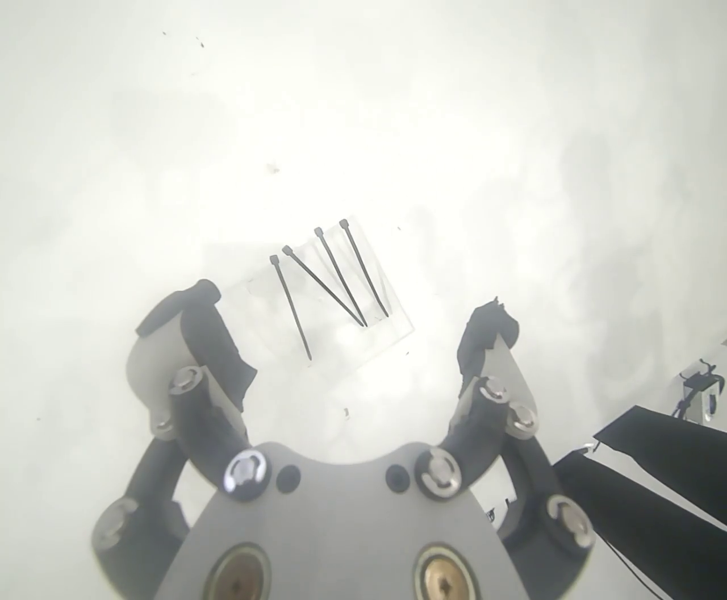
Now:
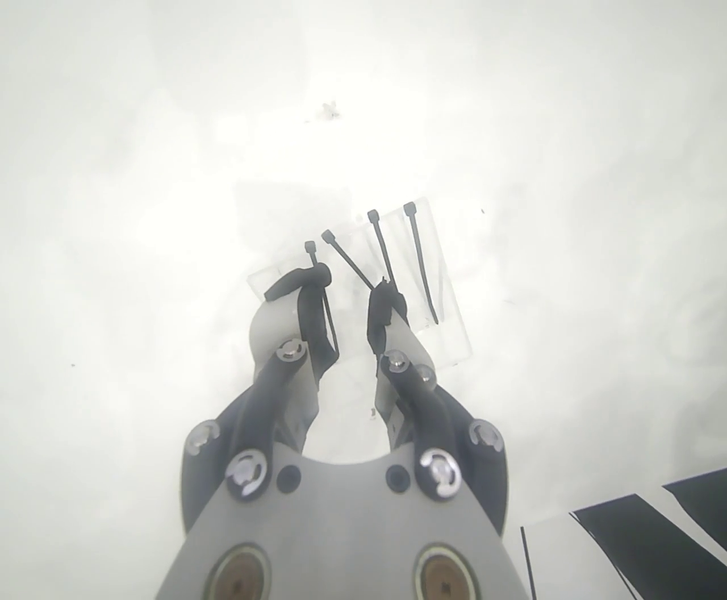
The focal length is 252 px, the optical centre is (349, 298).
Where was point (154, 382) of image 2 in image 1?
[129, 416]
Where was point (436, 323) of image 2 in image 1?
[387, 316]
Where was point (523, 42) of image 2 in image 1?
[402, 111]
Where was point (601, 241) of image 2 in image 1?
[490, 236]
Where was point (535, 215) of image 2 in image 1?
[439, 222]
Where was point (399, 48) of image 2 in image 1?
[319, 118]
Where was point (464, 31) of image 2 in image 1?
[361, 106]
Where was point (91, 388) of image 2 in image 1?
[59, 436]
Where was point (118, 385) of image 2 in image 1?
[90, 426]
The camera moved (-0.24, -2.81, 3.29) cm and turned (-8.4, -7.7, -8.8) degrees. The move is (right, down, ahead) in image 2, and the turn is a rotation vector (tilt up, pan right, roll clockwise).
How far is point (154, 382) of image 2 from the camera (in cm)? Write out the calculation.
Same point in image 1: (129, 416)
Lens distortion: small
Without the rotation = (129, 416) rotated by (8.4, 7.7, 8.8) degrees = (180, 337)
Parallax in y = 337 - 382 = -45 px
Pixels from centre = 337 - 298 = 39 px
Depth = (focal length · move down - pixels from centre · move ahead) / parallax = (252 · (-2.81) - 39 · 3.29) / (-45) = (-708.12 - 128.31) / (-45) = -836.43 / (-45) = 18.6 cm
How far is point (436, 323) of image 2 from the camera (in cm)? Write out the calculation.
Same point in image 1: (387, 316)
Lens distortion: small
Without the rotation = (387, 316) rotated by (8.4, 7.7, 8.8) degrees = (422, 287)
Parallax in y = 287 - 323 = -36 px
Pixels from centre = 287 - 298 = -11 px
Depth = (focal length · move down - pixels from centre · move ahead) / parallax = (252 · (-2.81) - (-11) · 3.29) / (-36) = (-708.12 - (-36.19)) / (-36) = -671.93 / (-36) = 18.7 cm
